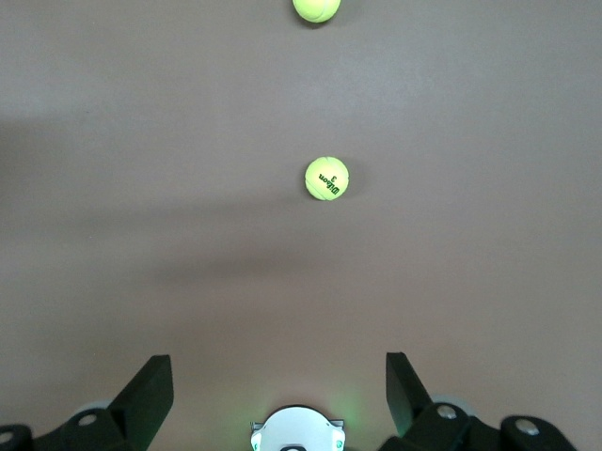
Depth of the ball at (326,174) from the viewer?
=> 551mm
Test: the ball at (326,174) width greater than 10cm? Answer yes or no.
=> no
